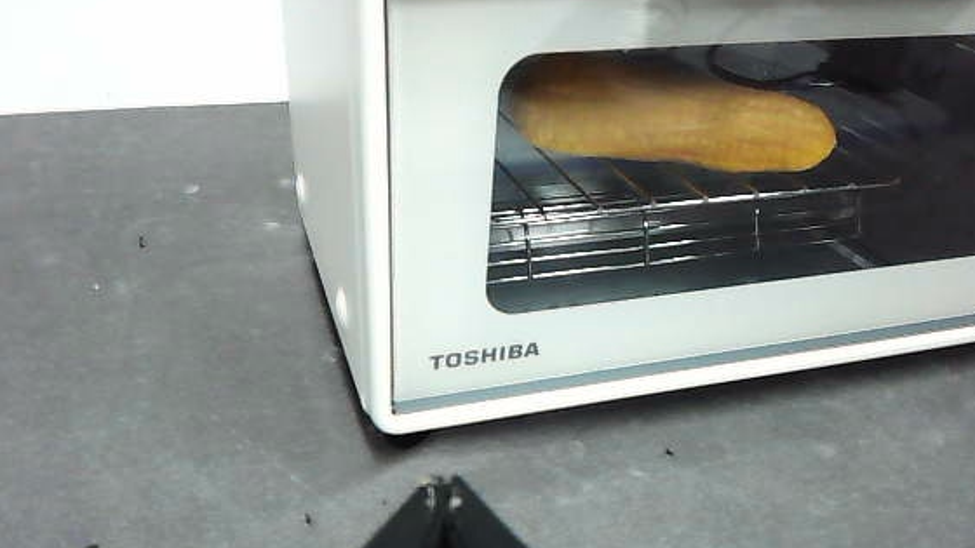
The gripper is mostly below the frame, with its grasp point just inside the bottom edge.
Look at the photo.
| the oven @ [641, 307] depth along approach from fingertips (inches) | 6.7 |
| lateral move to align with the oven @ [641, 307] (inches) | right by 2.8 |
